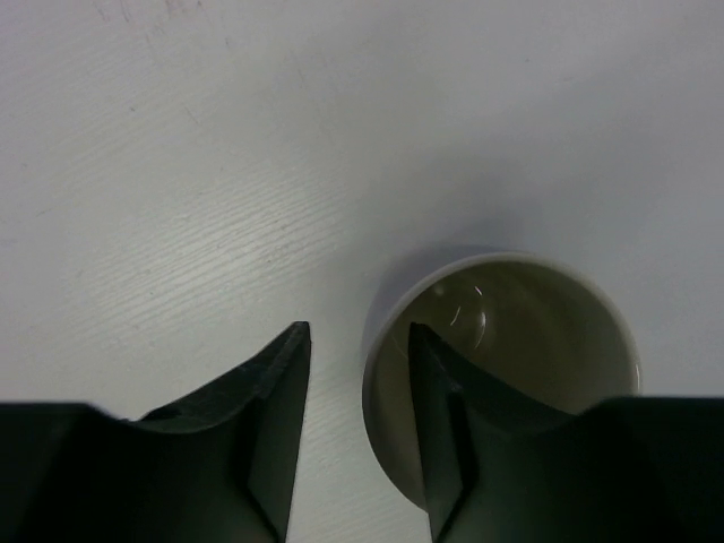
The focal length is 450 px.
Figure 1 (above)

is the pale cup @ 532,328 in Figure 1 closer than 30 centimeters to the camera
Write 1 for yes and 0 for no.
1
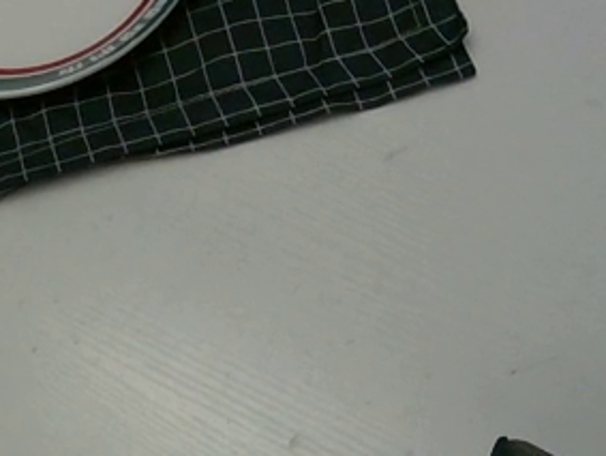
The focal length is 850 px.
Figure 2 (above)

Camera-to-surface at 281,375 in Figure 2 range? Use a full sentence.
The surface at 281,375 in Figure 2 has a depth from the camera of 36.5 centimeters.
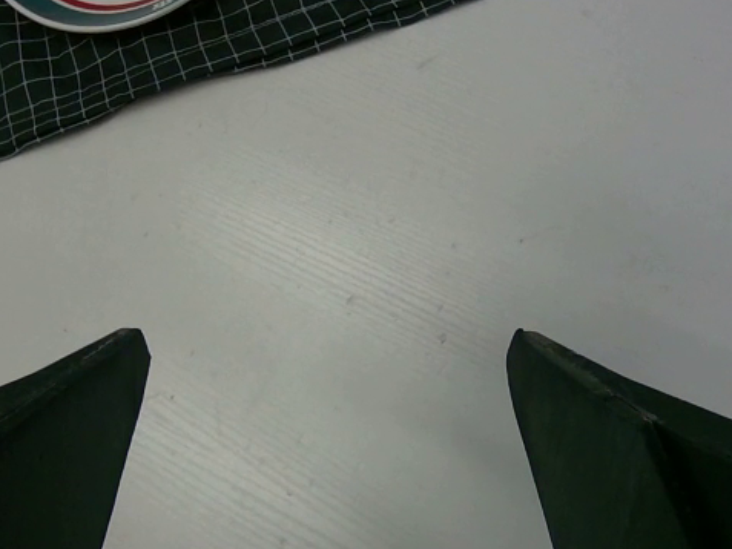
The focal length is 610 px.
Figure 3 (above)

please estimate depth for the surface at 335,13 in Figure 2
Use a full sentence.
As far as I can tell, the surface at 335,13 in Figure 2 is 44.8 centimeters from the camera.
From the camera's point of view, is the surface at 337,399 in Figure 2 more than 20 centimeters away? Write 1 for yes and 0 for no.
1
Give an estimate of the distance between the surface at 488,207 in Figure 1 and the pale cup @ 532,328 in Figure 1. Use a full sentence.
In the real scene, the surface at 488,207 in Figure 1 and the pale cup @ 532,328 in Figure 1 are separated by 6.5 centimeters, point to point.
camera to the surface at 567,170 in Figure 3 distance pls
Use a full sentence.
The depth of the surface at 567,170 in Figure 3 is 33.3 centimeters.
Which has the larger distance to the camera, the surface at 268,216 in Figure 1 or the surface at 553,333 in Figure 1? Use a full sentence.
Looking at the surface at 268,216 in Figure 1 and the surface at 553,333 in Figure 1, the one further back is the surface at 268,216 in Figure 1.
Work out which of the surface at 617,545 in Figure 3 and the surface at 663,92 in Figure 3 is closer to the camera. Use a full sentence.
Of the surface at 617,545 in Figure 3 and the surface at 663,92 in Figure 3, nearest the camera position is the surface at 617,545 in Figure 3.
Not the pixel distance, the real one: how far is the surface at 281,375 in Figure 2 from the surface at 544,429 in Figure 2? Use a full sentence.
The real-world distance between the surface at 281,375 in Figure 2 and the surface at 544,429 in Figure 2 is approximately 11.2 centimeters.
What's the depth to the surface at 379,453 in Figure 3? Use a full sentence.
Measured from the camera, the surface at 379,453 in Figure 3 is 31.4 centimeters away.
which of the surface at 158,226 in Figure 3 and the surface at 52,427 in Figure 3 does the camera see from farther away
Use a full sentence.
Looking at the surface at 158,226 in Figure 3 and the surface at 52,427 in Figure 3, the one further back is the surface at 158,226 in Figure 3.
